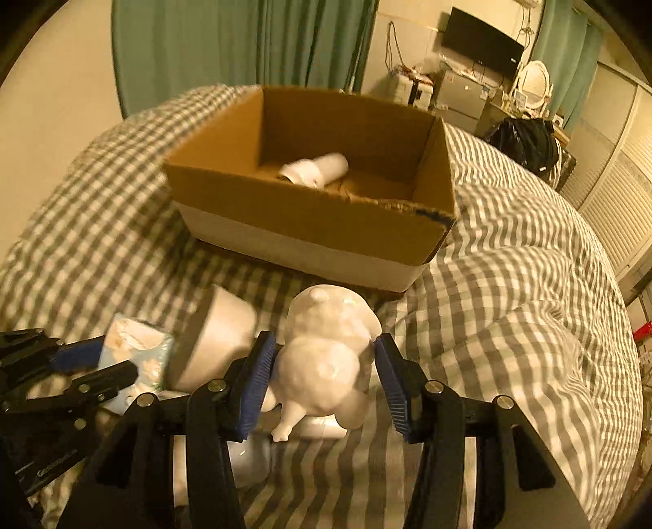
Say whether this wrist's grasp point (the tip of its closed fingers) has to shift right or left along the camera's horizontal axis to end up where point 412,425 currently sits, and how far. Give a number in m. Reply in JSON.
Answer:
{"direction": "right", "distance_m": 0.025}

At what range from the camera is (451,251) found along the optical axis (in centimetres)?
24.2

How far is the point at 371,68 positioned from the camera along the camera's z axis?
1569 millimetres

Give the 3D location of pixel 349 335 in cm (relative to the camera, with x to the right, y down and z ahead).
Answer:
(1.0, 2.8, 11.1)

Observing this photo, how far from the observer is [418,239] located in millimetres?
149

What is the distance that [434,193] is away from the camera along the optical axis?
0.632 ft

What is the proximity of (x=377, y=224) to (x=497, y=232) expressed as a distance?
0.20 meters

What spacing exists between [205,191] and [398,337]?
179 mm

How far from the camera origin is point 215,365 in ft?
0.40

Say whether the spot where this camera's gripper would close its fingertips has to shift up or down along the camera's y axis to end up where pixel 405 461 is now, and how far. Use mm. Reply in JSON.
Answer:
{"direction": "down", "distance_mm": 57}

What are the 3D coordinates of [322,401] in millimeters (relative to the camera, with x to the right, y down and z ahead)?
(-2, 53, 94)

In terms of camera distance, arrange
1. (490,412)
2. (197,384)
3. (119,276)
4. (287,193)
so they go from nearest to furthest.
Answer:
1. (490,412)
2. (197,384)
3. (287,193)
4. (119,276)

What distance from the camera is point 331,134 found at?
0.28 m

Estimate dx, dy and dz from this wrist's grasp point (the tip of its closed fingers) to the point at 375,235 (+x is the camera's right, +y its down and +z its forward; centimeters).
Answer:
(3.0, -6.0, 2.6)

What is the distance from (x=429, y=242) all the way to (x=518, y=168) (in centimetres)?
56.7

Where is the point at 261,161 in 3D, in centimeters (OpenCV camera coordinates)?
(-8.9, -15.4, 31.7)

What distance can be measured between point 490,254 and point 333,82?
233.5 centimetres

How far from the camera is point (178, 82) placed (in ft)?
2.60

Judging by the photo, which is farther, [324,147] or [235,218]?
[324,147]

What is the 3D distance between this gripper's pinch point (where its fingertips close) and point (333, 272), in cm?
8.2

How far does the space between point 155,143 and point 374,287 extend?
0.31 meters

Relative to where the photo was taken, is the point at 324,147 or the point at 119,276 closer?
the point at 119,276

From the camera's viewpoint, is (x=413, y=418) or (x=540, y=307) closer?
(x=413, y=418)

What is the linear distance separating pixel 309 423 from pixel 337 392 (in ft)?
0.18

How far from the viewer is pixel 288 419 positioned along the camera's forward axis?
0.09 metres

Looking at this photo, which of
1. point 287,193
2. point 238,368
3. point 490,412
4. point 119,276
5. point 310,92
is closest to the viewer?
point 490,412

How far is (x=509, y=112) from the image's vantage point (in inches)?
53.97
